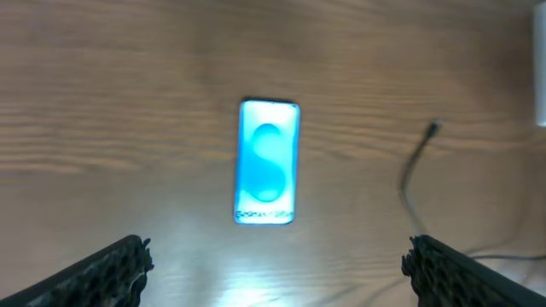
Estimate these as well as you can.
- How far is pixel column 57, row 199 from me, looking through this camera? Use mm.
- 312 mm
- Would pixel column 379, row 35 be farther from the viewpoint than pixel column 431, row 281? (Y/N)
- Y
- Looking at this photo, what's the depth of pixel column 172, row 85? Use mm.
- 338 mm
- Quick sanity check: pixel column 394, row 280 more than 200 mm out from the camera? (Y/N)
- Y
- How far off is pixel column 460, row 209 from whoever took this picture? Use mm.
- 428 mm
